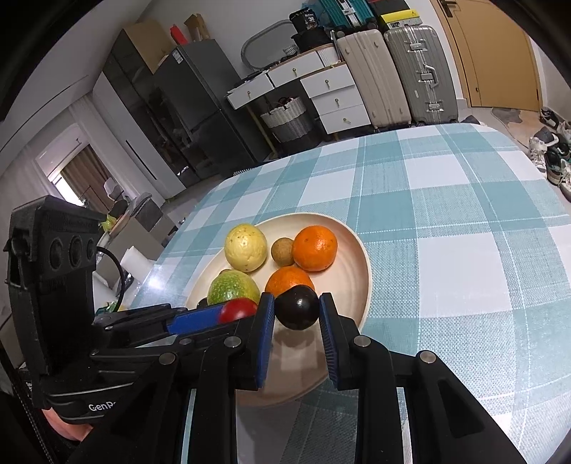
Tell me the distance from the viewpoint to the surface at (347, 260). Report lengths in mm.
About 199 millimetres.

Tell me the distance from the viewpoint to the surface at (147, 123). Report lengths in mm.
About 2284 millimetres.

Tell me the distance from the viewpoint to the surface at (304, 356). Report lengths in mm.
About 160 millimetres.

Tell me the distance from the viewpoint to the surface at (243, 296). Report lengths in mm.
About 181 millimetres.

